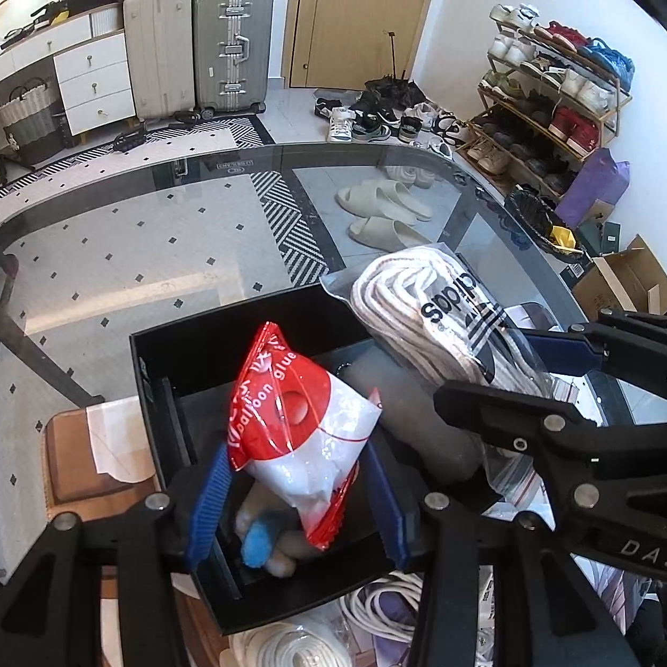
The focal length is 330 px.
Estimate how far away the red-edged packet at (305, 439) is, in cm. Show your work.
Physical span: about 4.6 cm
Endpoints: (230, 408), (356, 460)
Span in the image = sqrt((356 - 230)^2 + (460 - 408)^2) = 136 px
Distance = focal length * physical span / span in the image = 330 * 4.6 / 136 = 11.2 cm
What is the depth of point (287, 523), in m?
0.134
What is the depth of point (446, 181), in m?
0.440
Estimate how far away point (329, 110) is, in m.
1.244
